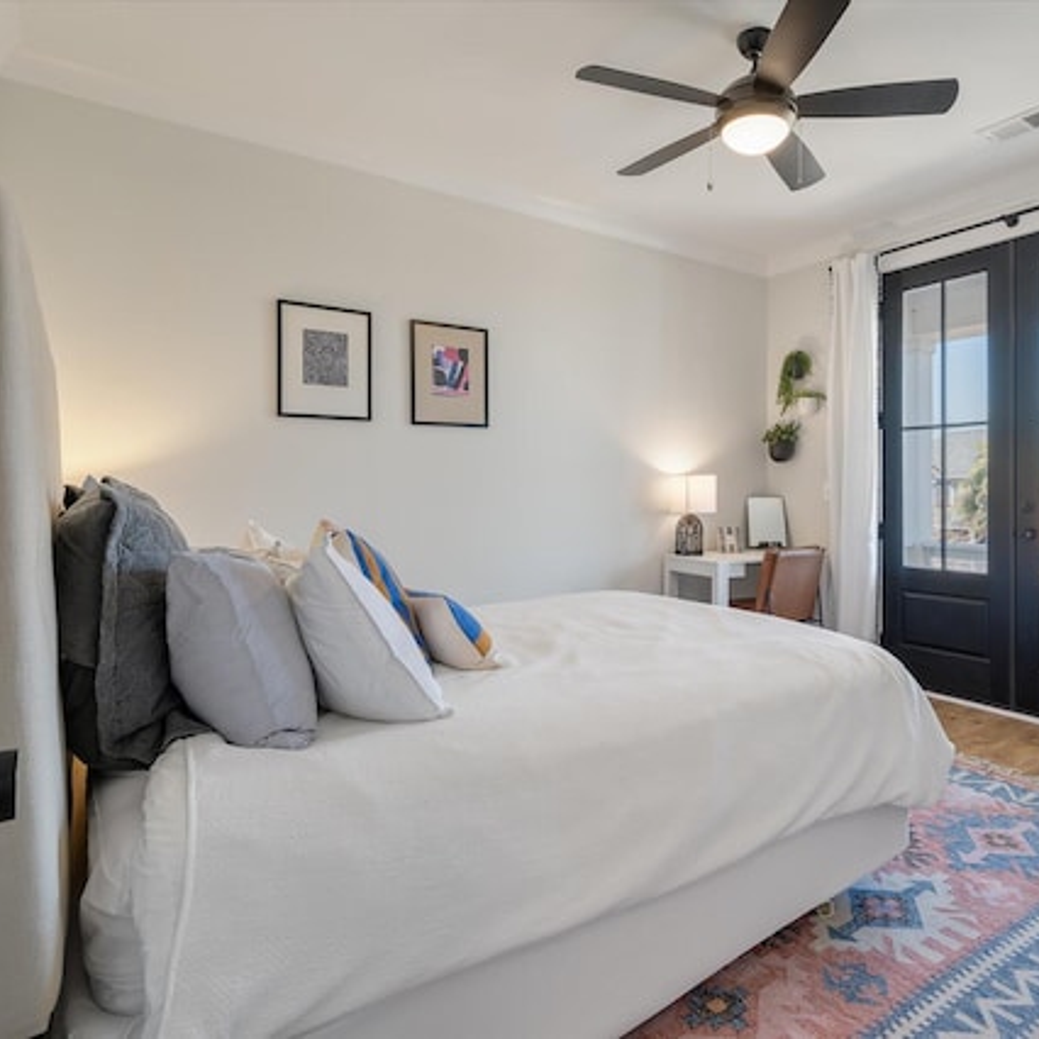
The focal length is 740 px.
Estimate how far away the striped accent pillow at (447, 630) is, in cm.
186.4
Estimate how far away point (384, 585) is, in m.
1.83
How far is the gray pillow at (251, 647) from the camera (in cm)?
127.4
